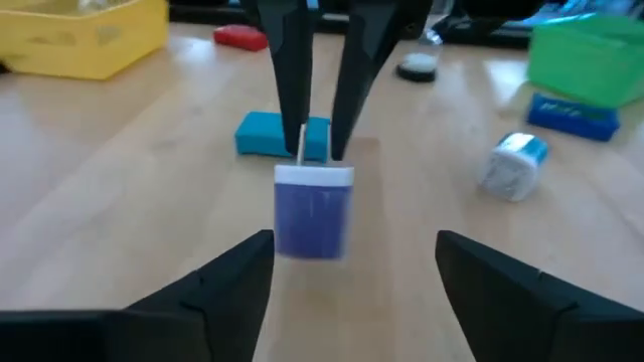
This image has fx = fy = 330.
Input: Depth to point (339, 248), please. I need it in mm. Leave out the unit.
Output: 119
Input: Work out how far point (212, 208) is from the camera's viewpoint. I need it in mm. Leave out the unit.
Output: 179
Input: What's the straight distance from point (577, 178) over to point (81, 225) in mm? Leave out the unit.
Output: 303
